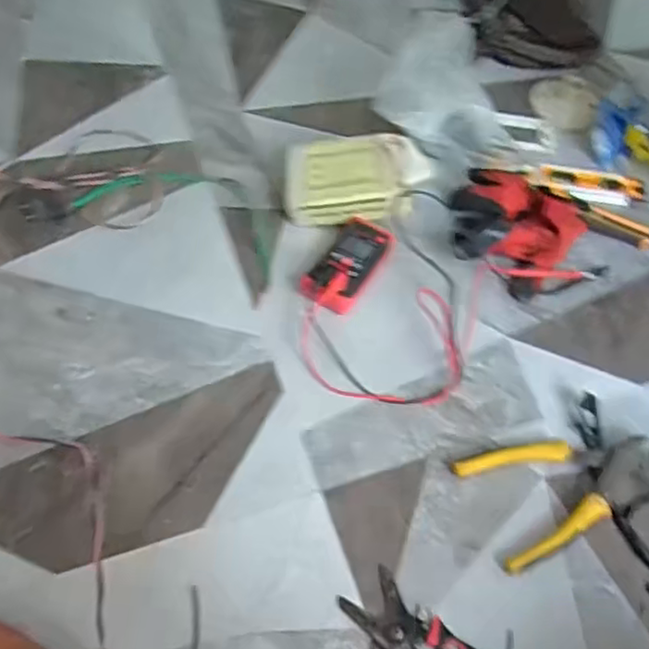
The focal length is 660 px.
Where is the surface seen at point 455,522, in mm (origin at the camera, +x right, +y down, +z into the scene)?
(119, 181, 605)

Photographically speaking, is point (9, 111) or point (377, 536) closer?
point (377, 536)

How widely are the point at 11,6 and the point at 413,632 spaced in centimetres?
103.1

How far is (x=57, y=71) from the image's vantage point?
0.962 meters

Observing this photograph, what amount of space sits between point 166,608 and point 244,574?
2.69 inches

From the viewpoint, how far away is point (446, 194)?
830mm

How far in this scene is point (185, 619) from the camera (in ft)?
1.778

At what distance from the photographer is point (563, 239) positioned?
0.760m

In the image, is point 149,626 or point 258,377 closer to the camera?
point 149,626

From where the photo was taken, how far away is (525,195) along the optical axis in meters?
0.783

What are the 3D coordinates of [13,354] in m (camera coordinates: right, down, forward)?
(-0.311, 0.030, 0.662)

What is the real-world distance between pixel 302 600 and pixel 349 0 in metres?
0.897

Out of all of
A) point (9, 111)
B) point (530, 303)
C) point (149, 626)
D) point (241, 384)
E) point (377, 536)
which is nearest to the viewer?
point (149, 626)

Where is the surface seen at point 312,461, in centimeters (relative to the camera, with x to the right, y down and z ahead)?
(-1.2, 13.0, 62.9)

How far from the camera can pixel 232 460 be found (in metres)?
0.625

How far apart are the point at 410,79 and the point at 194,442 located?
47.9cm

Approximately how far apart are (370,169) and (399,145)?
1.82 inches

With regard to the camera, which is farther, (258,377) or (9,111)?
(9,111)

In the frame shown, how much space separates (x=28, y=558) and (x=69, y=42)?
75.5 cm

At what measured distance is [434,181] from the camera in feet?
2.723

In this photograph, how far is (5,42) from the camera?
3.198 feet

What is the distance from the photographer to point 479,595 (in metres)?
0.572

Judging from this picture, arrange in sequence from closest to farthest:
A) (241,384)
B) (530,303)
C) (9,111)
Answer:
1. (241,384)
2. (530,303)
3. (9,111)
